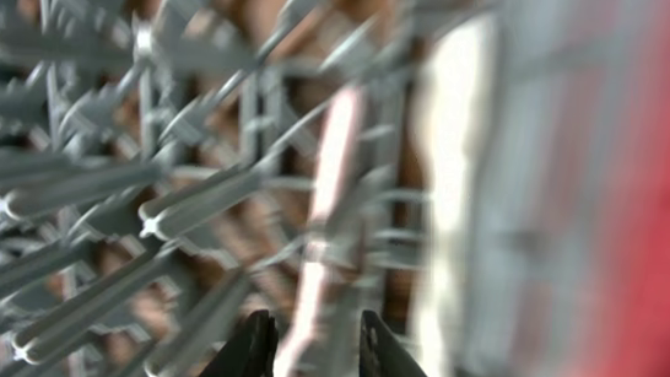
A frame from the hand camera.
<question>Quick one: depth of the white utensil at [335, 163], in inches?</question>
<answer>It's roughly 6.4 in from the lens.</answer>
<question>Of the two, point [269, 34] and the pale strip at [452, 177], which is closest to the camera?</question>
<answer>Looks like the pale strip at [452, 177].</answer>
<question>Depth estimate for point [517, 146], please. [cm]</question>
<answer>The depth is 12.1 cm.</answer>
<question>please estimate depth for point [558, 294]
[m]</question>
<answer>Roughly 0.192 m.</answer>
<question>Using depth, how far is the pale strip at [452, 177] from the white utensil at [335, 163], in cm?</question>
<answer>Somewhere around 4.6 cm.</answer>
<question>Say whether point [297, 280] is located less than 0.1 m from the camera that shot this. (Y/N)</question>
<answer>N</answer>
